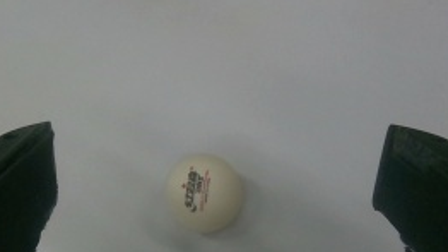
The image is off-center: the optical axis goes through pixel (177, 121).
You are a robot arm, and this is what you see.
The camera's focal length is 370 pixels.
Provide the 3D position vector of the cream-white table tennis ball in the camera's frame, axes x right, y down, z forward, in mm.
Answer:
(13, 32, 175)
